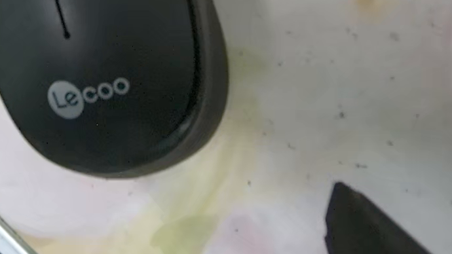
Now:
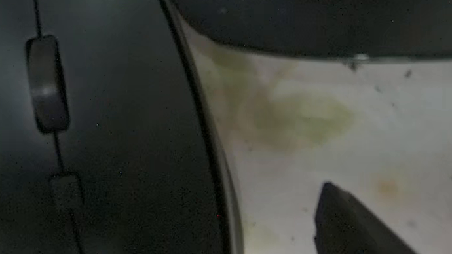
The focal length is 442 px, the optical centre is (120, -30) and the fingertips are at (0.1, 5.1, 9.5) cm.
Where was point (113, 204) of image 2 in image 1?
out of view
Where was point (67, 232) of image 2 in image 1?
[54, 15]
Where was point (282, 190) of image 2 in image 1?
[264, 13]
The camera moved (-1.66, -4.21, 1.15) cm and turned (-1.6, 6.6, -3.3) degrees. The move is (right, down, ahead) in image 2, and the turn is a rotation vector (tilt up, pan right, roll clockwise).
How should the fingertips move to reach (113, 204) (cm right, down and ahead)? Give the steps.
In image 1: out of view, so can't triangulate
Depth by eye ≈ 8.6 cm
Right of the camera ≈ -0.1 cm
Down from the camera ≈ 4.2 cm
From the fingertips = (right, down, depth) − fingertips = (-0.1, 4.2, 8.6) − (0.1, 5.1, 9.5) = (-0.2, -0.9, -0.9) cm
Between the fingers? maybe
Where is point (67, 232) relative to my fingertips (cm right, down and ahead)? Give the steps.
In image 1: (54, 15)
Lens distortion: small
Corrected for the turn = (54, 15) rotated by (1.6, -6.6, 3.3) degrees = (-1, -2)
Shift in y = -2 − 232 = -234 px
Pixels from centre = -2 − (-30) = 28 px
Depth = (focal length × move down − pixels from centre × move ahead) ÷ shift = (442 × (-4.21) − 28 × 1.15) ÷ (-234) = (-1860.82 − 32.2) ÷ (-234) = -1893.02 ÷ (-234) = 8.1 cm
Right of the camera ≈ -1.0 cm
Down from the camera ≈ 4.5 cm
From the fingertips = (right, down, depth) − fingertips = (-1.0, 4.5, 8.1) − (0.1, 5.1, 9.5) = (-1.1, -0.6, -1.4) cm
Between the fingers? maybe
